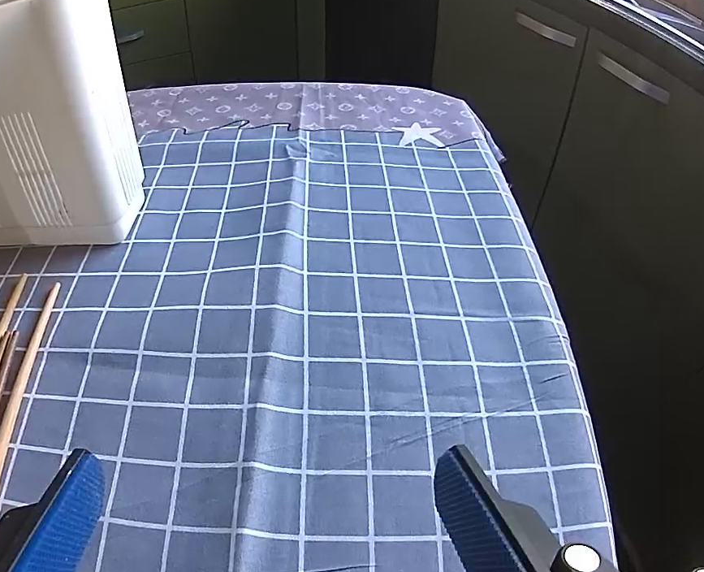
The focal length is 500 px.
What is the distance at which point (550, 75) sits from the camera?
28.58 inches

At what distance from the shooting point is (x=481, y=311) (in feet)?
0.833

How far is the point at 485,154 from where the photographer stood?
363 millimetres

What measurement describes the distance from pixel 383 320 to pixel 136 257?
143 millimetres

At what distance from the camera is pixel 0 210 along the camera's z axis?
0.799 ft

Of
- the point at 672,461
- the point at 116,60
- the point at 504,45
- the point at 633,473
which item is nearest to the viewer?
the point at 116,60

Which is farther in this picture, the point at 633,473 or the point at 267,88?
the point at 633,473

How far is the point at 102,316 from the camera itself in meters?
0.233

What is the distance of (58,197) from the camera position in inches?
9.47

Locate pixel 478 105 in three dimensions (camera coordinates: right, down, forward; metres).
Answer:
(0.263, -0.361, 0.941)

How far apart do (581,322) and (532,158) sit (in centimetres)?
29.8

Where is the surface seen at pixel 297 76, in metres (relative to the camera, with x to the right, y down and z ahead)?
(-0.191, -0.841, 1.881)

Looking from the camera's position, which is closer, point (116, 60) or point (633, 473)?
point (116, 60)

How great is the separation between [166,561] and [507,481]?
139 mm

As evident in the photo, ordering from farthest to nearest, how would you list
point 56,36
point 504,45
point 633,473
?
point 504,45 → point 633,473 → point 56,36

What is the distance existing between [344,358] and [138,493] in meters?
0.108

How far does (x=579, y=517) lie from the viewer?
178 millimetres

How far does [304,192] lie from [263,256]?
0.212 ft

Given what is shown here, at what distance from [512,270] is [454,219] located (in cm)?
5.2

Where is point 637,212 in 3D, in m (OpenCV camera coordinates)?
(0.425, -0.114, 0.648)

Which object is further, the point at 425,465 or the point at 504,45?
the point at 504,45

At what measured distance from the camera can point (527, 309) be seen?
256mm

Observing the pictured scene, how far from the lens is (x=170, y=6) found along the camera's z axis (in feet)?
4.799
